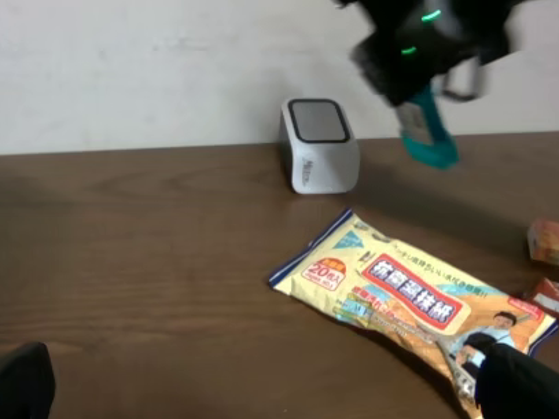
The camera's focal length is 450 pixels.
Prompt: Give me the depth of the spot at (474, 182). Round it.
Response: 65 centimetres

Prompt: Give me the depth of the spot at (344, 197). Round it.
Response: 58 centimetres

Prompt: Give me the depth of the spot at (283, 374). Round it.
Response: 35 centimetres

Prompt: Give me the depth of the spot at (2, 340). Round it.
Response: 35 centimetres

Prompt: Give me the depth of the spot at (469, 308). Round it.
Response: 38 centimetres

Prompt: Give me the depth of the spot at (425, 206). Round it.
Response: 58 centimetres

